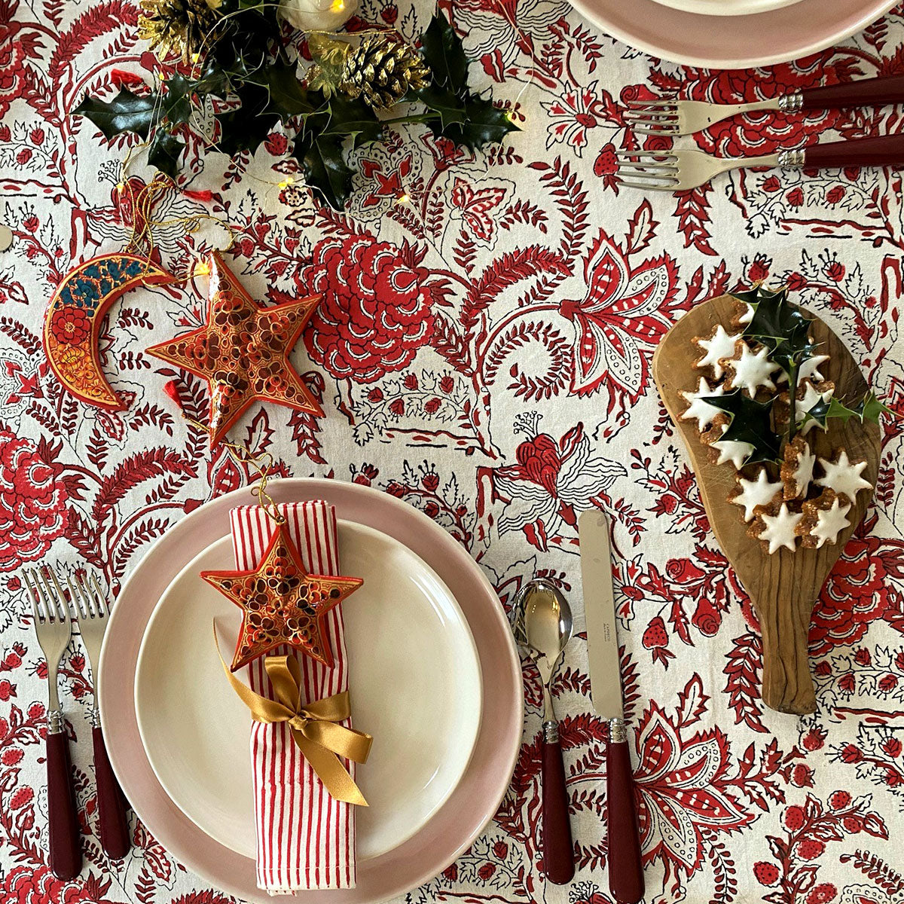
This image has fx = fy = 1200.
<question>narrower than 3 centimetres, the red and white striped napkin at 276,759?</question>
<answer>no</answer>
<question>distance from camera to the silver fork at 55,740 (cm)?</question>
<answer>80.3 centimetres</answer>
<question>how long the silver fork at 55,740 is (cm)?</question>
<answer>20.6 centimetres</answer>
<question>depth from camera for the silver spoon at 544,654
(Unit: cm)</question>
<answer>78.8 centimetres</answer>
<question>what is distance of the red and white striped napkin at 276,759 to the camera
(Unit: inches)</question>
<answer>29.7 inches</answer>
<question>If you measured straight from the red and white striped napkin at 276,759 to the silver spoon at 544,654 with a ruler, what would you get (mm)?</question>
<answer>185 millimetres</answer>
